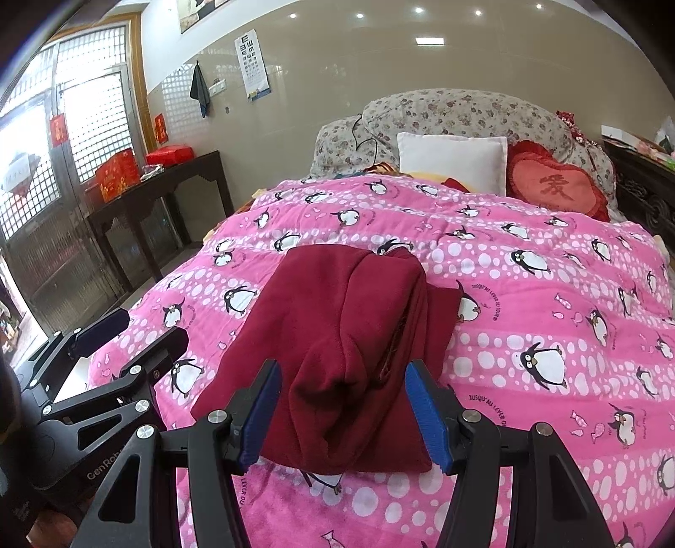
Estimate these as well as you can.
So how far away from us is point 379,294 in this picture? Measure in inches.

About 9.2 inches

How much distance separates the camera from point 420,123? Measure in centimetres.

About 79.7 centimetres

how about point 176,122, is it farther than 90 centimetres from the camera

Yes

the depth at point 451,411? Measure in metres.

About 0.078 metres

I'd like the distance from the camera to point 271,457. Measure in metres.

About 0.142 metres

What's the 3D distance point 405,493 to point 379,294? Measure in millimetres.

About 170 millimetres

